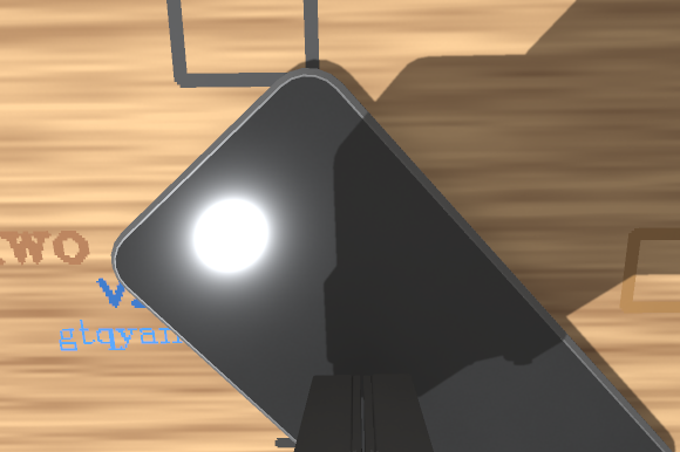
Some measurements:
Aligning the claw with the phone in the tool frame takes 0.3 centimetres right and 2.5 centimetres up.
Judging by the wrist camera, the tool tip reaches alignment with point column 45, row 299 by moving up.
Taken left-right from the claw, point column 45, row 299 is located 8.7 centimetres left.
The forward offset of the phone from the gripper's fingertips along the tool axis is 1.3 centimetres.
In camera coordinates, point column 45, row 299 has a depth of 13.9 centimetres.
